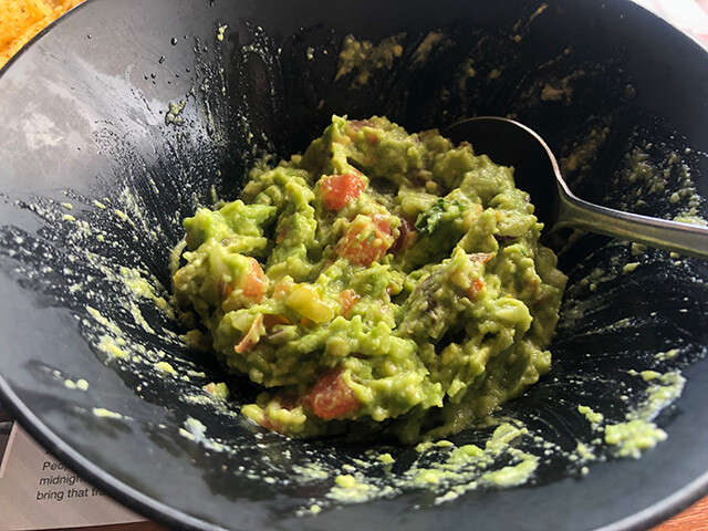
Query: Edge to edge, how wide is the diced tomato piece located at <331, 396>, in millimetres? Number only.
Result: 14
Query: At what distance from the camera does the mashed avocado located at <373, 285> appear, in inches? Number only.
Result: 9.0
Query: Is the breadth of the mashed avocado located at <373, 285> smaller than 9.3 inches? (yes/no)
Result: yes
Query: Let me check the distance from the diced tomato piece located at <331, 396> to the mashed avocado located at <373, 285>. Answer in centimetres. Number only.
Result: 3.6
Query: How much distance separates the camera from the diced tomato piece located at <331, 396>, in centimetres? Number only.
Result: 20.9
